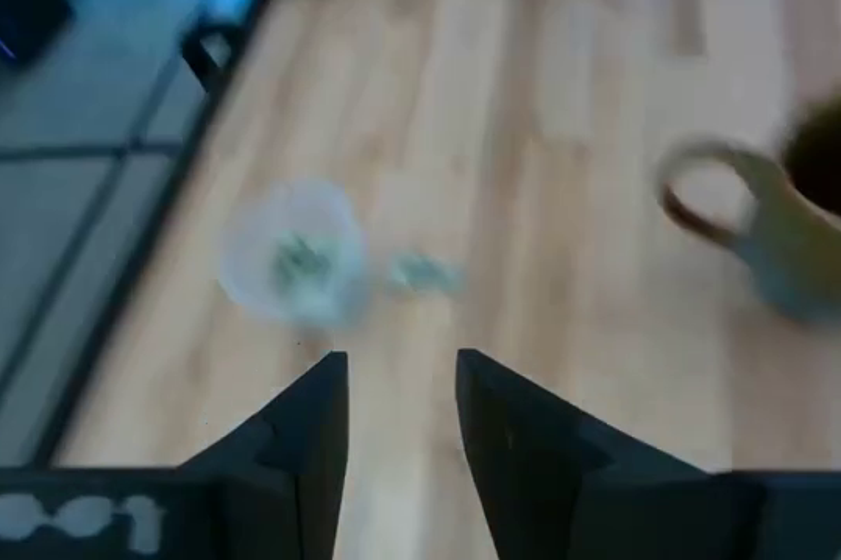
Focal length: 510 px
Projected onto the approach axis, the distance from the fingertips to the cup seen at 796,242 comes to 13.5 cm.
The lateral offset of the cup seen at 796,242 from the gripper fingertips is 19.7 cm right.
